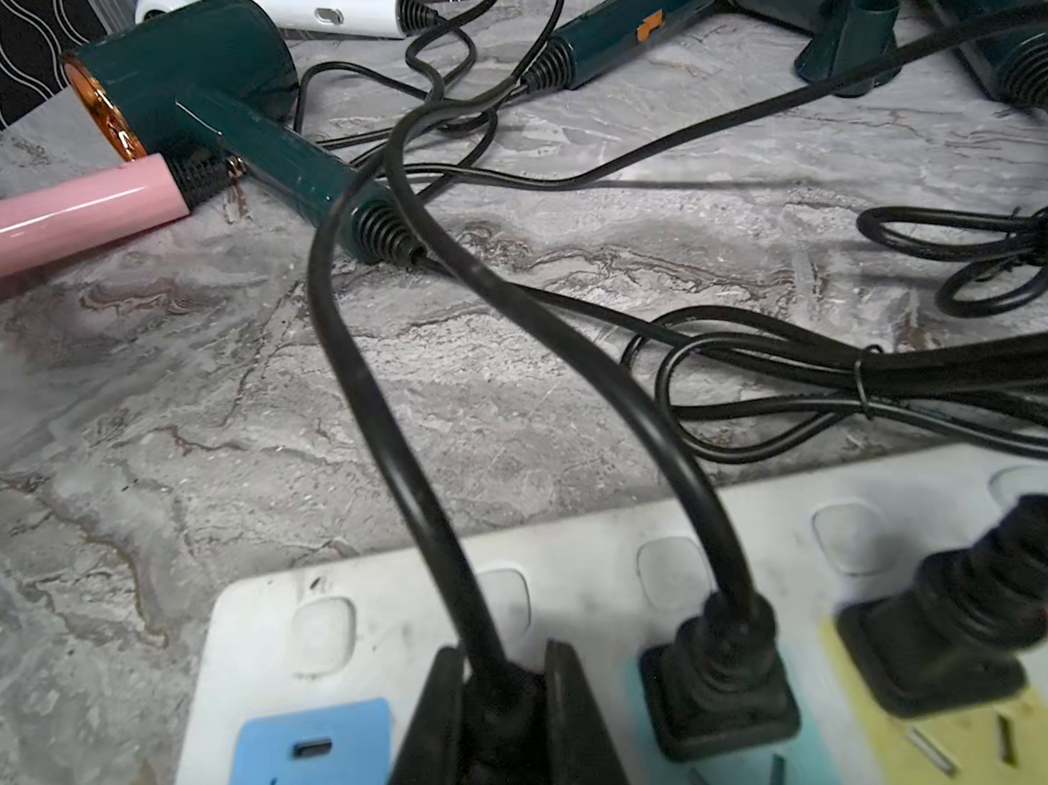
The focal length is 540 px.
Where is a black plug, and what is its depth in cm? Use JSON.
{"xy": [930, 640], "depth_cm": 10.1}
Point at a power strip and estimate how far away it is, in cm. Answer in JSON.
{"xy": [1032, 777], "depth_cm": 9.5}
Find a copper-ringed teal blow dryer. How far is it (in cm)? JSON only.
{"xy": [190, 81], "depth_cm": 31.3}
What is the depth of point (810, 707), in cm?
10.4
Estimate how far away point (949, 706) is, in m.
0.10
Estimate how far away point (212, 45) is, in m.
0.32
